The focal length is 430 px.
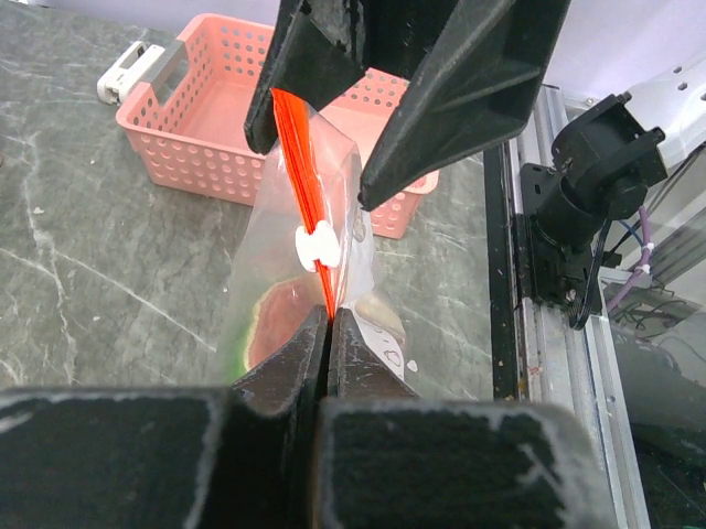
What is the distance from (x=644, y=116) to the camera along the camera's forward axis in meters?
0.345

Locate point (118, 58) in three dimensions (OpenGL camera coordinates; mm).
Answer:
(-306, 274, -560)

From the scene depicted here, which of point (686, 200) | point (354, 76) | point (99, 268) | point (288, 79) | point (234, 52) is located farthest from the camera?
point (686, 200)

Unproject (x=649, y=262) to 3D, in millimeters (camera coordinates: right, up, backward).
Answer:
(676, 11, -971)

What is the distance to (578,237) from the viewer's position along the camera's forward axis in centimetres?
43.9

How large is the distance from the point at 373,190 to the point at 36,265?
38.1 cm

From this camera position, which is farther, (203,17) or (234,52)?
(234,52)

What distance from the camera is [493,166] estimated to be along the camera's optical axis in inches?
21.26

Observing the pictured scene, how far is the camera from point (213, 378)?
348 mm

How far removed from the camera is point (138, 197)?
43.8 centimetres

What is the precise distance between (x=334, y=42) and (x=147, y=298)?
0.301m

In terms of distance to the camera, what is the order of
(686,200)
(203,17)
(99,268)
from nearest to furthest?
1. (99,268)
2. (203,17)
3. (686,200)

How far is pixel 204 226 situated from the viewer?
42.9cm

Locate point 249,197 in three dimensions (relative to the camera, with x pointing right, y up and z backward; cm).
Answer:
(-10.3, 7.0, -43.5)

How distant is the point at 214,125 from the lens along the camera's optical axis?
508 millimetres

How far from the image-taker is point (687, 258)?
3.080ft

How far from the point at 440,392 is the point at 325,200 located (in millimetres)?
273

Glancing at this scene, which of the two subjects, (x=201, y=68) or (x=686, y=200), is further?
(x=686, y=200)

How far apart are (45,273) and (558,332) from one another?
18.78 inches

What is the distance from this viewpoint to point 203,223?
0.431 metres

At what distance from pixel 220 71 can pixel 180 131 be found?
11.2 cm

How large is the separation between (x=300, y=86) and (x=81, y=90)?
1.627 feet

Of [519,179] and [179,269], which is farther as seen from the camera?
[519,179]
